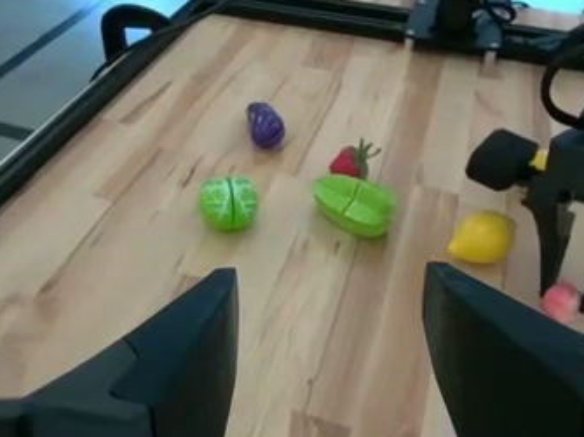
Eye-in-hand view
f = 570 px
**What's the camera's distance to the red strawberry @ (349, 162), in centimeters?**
The camera is 54.1cm from the red strawberry @ (349, 162).

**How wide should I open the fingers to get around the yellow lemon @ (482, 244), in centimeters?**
The yellow lemon @ (482, 244): about 4.6cm.

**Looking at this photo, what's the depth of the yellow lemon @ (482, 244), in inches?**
17.8in, roughly.

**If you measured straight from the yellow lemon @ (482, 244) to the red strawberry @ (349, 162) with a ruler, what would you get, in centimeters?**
approx 14.8cm

